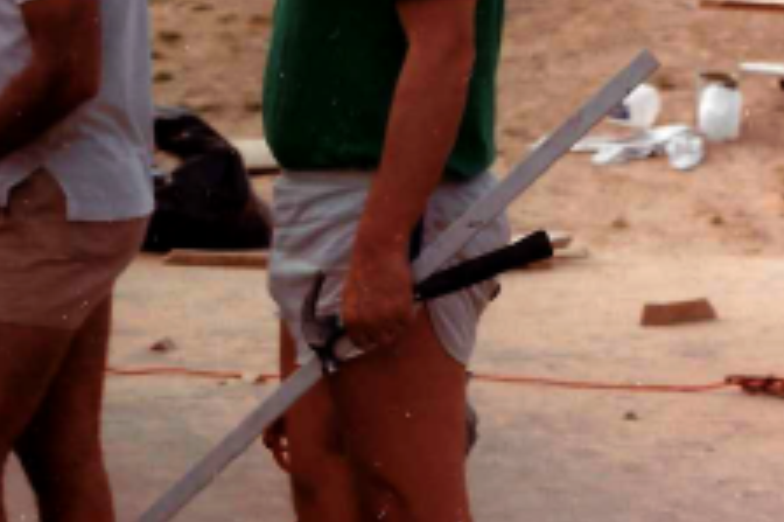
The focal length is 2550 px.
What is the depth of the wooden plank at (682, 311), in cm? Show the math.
Opposite edges: (639, 317), (716, 310)
Actual size ≈ 30.4 cm
Apparent size = √((716 − 639)² + (317 − 310)²) = 77 px
Depth = focal length × actual size / apparent size = 2550 × 30.4 / 77 = 1006.8 cm
